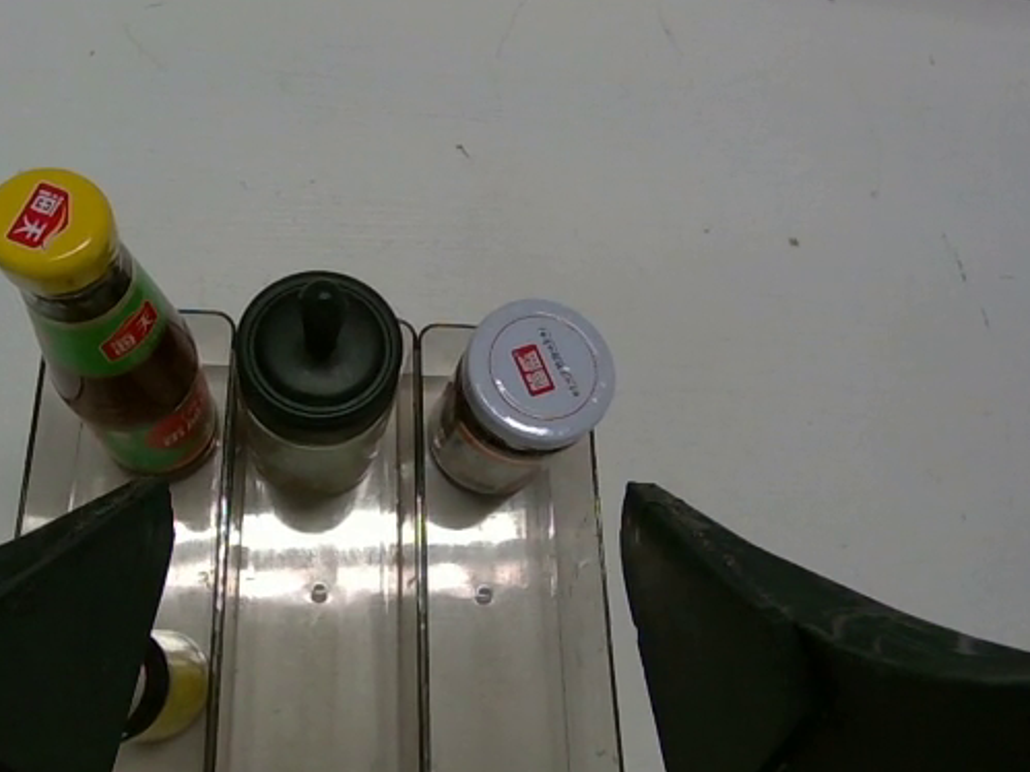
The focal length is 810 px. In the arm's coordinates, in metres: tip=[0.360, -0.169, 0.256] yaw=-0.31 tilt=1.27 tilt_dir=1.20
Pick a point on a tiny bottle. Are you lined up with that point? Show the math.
Tiny bottle: pixel (531, 389)
Going straight down, the gripper lands at: (313, 634)
Offset right in the image ~ 0.074 m
Offset up in the image ~ 0.085 m
Image right, in the arm's axes = (cos(yaw), sin(yaw)) = (cos(-0.31), sin(-0.31)) = (0.952, -0.305)
Image up, in the arm's axes = (-sin(yaw), cos(yaw)) = (0.305, 0.952)
Move = offset right * image right + offset up * image up = 0.074 * (0.952, -0.305) + 0.085 * (0.305, 0.952) = (0.096, 0.058) m
Goal = tip + move = (0.360, -0.169) + (0.096, 0.058) = (0.456, -0.111) m
Distance to move = sqrt(0.096**2 + 0.058**2) = 0.112 m
Lined up (within 0.02 m)? 0.112 >= 0.02, so no
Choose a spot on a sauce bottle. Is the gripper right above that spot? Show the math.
Sauce bottle: pixel (118, 347)
Going straight down, the gripper lands at: (313, 634)
Offset right in the image ~ -0.074 m
Offset up in the image ~ 0.070 m
Image right, in the arm's axes = (cos(yaw), sin(yaw)) = (cos(-0.31), sin(-0.31)) = (0.952, -0.305)
Image up, in the arm's axes = (-sin(yaw), cos(yaw)) = (0.305, 0.952)
Move = offset right * image right + offset up * image up = -0.074 * (0.952, -0.305) + 0.070 * (0.305, 0.952) = (-0.049, 0.089) m
Goal = tip + move = (0.360, -0.169) + (-0.049, 0.089) = (0.311, -0.080) m
Distance to move = sqrt((-0.049)**2 + 0.089**2) = 0.102 m
Lined up (within 0.02 m)? 0.102 >= 0.02, so no
